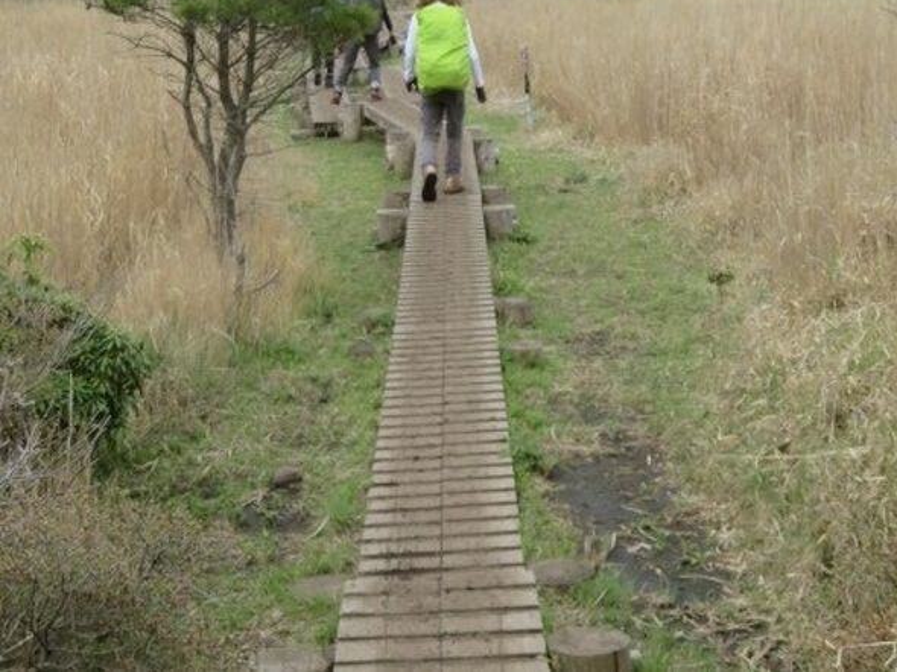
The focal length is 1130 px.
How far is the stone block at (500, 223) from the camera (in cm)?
820.3
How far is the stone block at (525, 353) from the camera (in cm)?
594.5
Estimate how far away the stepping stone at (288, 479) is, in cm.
478.1
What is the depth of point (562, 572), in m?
3.893
